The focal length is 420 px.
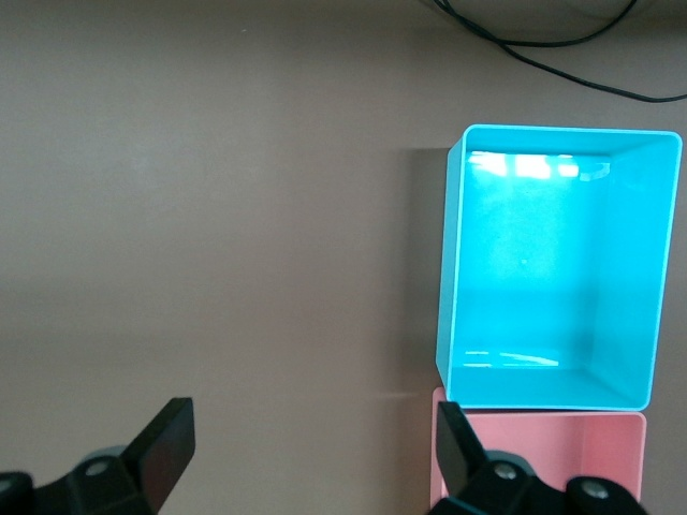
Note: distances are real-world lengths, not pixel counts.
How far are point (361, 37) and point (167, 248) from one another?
0.371 metres

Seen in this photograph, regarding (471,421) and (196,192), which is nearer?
(196,192)

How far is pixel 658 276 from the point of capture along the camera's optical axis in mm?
467

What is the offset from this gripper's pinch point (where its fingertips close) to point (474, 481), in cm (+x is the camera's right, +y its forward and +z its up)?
(4.3, -6.2, 0.5)

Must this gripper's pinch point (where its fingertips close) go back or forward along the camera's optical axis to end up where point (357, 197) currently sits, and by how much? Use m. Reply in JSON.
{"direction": "forward", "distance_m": 0.383}

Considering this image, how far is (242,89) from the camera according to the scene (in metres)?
0.528

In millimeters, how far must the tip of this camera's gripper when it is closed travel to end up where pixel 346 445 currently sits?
470

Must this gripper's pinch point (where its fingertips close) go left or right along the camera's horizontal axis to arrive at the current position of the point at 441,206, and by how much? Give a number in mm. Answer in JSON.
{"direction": "right", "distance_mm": 137}

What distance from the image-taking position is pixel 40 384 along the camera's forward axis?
0.570 m

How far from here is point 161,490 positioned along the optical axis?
12.3cm

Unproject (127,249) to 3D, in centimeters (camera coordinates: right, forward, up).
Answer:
(-29.2, 55.0, 1.3)

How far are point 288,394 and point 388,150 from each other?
14.08 inches

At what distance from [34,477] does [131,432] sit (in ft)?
0.498

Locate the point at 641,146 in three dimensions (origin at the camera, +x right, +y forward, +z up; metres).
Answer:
(0.354, 0.493, 0.135)

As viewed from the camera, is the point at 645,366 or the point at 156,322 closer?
the point at 645,366

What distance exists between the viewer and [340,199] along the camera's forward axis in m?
0.546

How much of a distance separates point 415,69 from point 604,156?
0.275 m

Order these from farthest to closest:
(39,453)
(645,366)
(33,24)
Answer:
(39,453), (33,24), (645,366)

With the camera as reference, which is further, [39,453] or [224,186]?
[39,453]

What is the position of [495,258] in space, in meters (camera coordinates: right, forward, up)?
(0.201, 0.559, 0.002)

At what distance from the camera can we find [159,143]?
53.5 centimetres

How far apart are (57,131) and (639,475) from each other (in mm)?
842

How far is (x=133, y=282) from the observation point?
0.555m

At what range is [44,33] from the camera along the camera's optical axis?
0.517 metres

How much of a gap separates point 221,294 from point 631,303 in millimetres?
521

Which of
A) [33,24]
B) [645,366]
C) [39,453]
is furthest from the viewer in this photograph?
[39,453]

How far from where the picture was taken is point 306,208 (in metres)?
0.547
